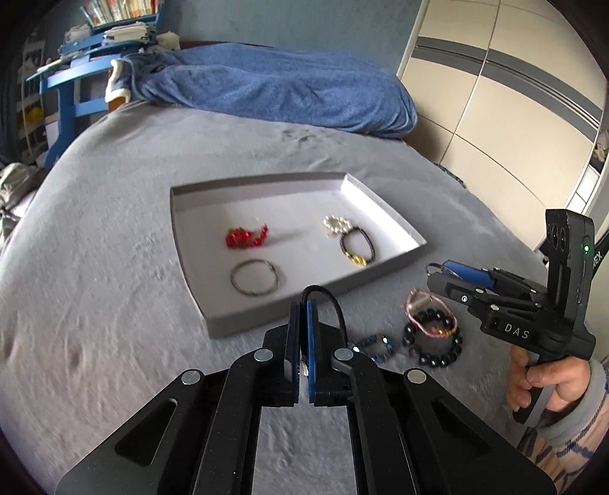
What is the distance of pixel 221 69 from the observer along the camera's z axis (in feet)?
2.317

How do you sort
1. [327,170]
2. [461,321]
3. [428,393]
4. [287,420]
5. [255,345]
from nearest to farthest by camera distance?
[428,393] < [287,420] < [255,345] < [461,321] < [327,170]

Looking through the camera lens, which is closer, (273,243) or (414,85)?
(273,243)

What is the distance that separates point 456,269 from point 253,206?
10.43 inches

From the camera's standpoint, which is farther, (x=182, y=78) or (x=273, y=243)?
(x=182, y=78)

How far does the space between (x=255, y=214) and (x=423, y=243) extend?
0.234 m

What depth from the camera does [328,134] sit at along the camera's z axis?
2.474ft

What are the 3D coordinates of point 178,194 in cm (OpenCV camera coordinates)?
(-15.7, -7.2, 25.7)

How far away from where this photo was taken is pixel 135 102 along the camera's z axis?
21.53 inches

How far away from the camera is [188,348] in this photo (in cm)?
15.9

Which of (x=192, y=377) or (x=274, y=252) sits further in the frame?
(x=274, y=252)

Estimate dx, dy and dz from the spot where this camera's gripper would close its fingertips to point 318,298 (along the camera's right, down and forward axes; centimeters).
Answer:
(1.3, 1.1, 9.3)

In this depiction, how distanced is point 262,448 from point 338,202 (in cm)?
34.9

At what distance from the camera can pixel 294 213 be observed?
1.065 feet

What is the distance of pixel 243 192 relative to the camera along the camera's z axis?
1.021 ft

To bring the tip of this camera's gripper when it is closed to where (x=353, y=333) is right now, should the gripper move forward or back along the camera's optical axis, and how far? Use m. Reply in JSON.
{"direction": "forward", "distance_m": 0.079}

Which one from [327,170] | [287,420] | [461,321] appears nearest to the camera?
[287,420]

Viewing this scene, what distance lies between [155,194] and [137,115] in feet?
1.693

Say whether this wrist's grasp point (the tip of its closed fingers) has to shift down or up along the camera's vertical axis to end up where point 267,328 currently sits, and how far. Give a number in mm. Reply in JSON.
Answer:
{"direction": "down", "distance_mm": 31}

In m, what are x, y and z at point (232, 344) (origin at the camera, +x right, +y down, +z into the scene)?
(-0.058, 0.075, 0.174)

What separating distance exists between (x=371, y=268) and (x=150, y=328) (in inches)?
8.45

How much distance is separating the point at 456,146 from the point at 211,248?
1.655 metres

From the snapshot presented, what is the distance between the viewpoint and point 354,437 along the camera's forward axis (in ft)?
0.156

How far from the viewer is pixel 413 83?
4.706ft

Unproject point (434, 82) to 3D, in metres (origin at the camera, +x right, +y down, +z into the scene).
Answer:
(0.994, -1.296, 1.233)

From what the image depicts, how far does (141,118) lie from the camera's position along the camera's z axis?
507mm

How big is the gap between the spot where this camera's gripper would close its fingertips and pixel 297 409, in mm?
84
